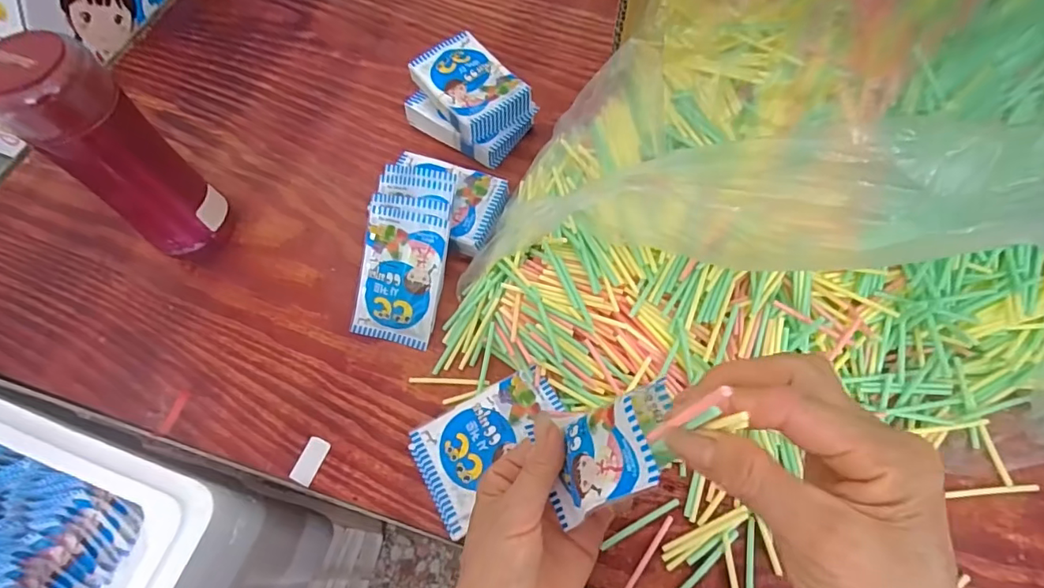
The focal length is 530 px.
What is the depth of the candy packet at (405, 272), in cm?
41.8
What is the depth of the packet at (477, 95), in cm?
49.1
